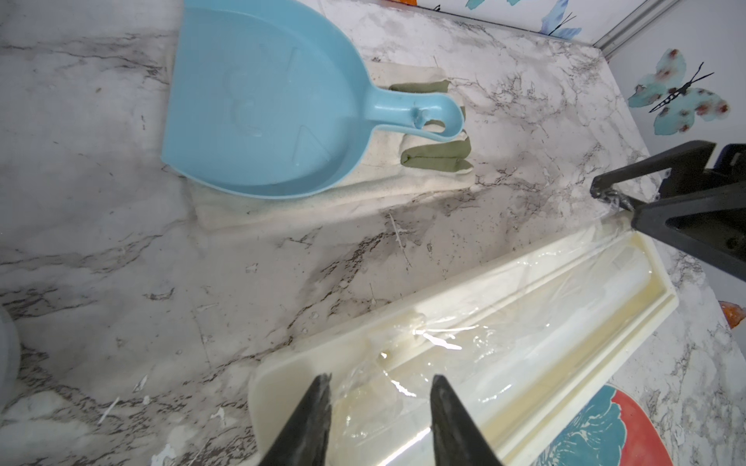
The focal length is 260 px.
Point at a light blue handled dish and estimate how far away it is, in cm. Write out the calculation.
Pixel: (278, 107)
Endpoints: (172, 84), (462, 124)
Apparent span = √((462 − 172)² + (124 − 84)²) = 293 px
Actual span ≈ 20.8 cm
Distance = focal length × actual span ÷ apparent span = 260 × 20.8 ÷ 293 = 18.5 cm
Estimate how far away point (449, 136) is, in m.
0.21
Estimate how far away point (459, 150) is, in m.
0.26
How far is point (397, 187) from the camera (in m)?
0.22
